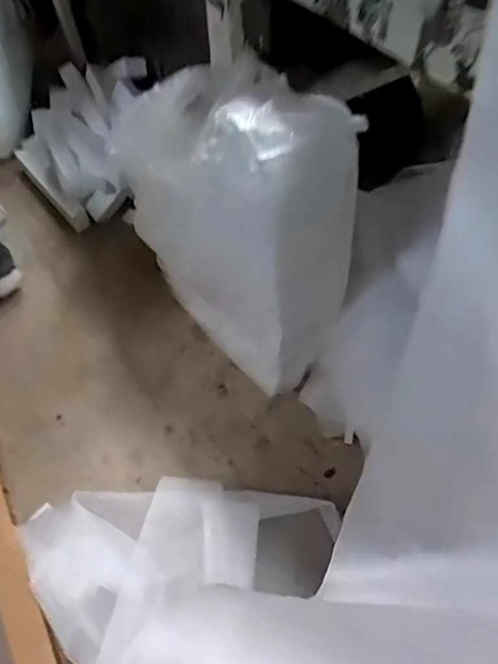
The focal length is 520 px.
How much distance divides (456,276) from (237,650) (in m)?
0.72

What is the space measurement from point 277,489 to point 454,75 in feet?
2.53

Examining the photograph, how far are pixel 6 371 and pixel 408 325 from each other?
917 mm

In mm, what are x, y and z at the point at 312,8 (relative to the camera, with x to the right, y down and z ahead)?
(87, -443, 704)

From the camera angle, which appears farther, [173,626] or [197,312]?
[197,312]

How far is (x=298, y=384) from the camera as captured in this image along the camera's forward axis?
3.594 ft

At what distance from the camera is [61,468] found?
105.7 cm

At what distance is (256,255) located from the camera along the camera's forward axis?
2.940ft

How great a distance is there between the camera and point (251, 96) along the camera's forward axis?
0.87 metres

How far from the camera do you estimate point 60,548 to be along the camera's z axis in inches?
33.59

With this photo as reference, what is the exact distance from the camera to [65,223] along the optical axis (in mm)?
1519

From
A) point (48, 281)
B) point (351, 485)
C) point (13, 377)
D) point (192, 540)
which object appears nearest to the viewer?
point (192, 540)

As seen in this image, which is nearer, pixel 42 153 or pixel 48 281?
pixel 48 281

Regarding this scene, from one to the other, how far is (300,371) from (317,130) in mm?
491

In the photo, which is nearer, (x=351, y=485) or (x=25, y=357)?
(x=351, y=485)

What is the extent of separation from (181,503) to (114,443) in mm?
223

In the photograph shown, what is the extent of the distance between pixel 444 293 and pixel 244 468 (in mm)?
516

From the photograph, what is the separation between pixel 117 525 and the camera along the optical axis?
0.96 m

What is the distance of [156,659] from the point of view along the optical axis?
30.40 inches

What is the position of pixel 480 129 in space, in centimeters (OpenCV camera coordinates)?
(25.5, -22.2, 56.6)

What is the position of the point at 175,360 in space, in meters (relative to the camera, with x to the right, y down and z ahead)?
(-0.168, 0.065, 1.186)

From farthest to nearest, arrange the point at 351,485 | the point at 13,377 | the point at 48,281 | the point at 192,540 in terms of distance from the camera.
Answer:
1. the point at 48,281
2. the point at 13,377
3. the point at 351,485
4. the point at 192,540

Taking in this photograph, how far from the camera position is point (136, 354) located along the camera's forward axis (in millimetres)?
1190
